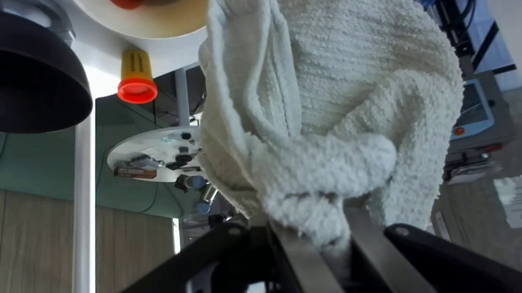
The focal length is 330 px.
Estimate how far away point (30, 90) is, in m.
0.405
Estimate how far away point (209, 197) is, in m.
1.612
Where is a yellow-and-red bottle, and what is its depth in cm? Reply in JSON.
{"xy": [138, 76], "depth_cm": 41.7}
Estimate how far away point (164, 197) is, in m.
3.378
